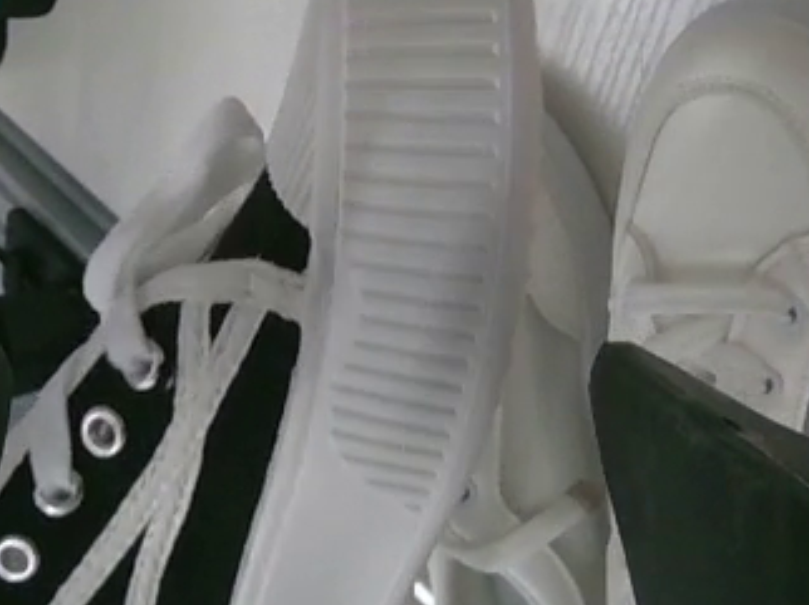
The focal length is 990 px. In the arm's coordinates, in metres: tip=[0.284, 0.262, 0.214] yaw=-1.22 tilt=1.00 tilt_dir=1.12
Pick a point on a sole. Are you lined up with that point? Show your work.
Sole: pixel (415, 81)
Spot straight below the gripper: (740, 215)
Offset right in the picture ≈ 0.011 m (measured parallel to the ground, though from here the point appears left of the landing spot)
Offset up in the picture ≈ 0.042 m
Picture right, in the arm's axes = (cos(yaw), sin(yaw)) = (cos(-1.22), sin(-1.22)) = (0.344, -0.939)
Picture up, in the arm's axes = (-sin(yaw), cos(yaw)) = (0.939, 0.344)
Move = offset right × picture right + offset up × picture up = 0.011 × (0.344, -0.939) + 0.042 × (0.939, 0.344) = (0.043, 0.004) m
New position = tip + move = (0.284, 0.262) + (0.043, 0.004) = (0.327, 0.266) m
Distance to move = √(0.043² + 0.004²) = 0.043 m
Lined up (within 0.02 m)? 0.043 ≥ 0.02, so no
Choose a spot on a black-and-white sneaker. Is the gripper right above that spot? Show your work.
Black-and-white sneaker: pixel (232, 483)
Spot straight below the gripper: (740, 215)
Offset right in the picture ≈ -0.018 m
Offset up in the picture ≈ -0.029 m
Picture right, in the arm's axes = (cos(yaw), sin(yaw)) = (cos(-1.22), sin(-1.22)) = (0.344, -0.939)
Picture up, in the arm's axes = (-sin(yaw), cos(yaw)) = (0.939, 0.344)
Move = offset right × picture right + offset up × picture up = -0.018 × (0.344, -0.939) + (-0.029) × (0.939, 0.344) = (-0.033, 0.007) m
New position = tip + move = (0.284, 0.262) + (-0.033, 0.007) = (0.251, 0.269) m
Distance to move = √((-0.033)² + 0.007²) = 0.034 m
Lined up (within 0.02 m)? 0.034 ≥ 0.02, so no
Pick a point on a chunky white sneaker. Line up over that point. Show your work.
Chunky white sneaker: pixel (795, 232)
Spot straight below the gripper: (740, 215)
Offset right in the picture ≈ 0.013 m
Offset up in the picture ≈ -0.002 m
Picture right, in the arm's axes = (cos(yaw), sin(yaw)) = (cos(-1.22), sin(-1.22)) = (0.344, -0.939)
Picture up, in the arm's axes = (-sin(yaw), cos(yaw)) = (0.939, 0.344)
Move = offset right × picture right + offset up × picture up = 0.013 × (0.344, -0.939) + (-0.002) × (0.939, 0.344) = (0.003, -0.013) m
New position = tip + move = (0.284, 0.262) + (0.003, -0.013) = (0.287, 0.249) m
Distance to move = √(0.003² + (-0.013)²) = 0.013 m
Lined up already (within 0.02 m)? 0.013 < 0.02, so yes
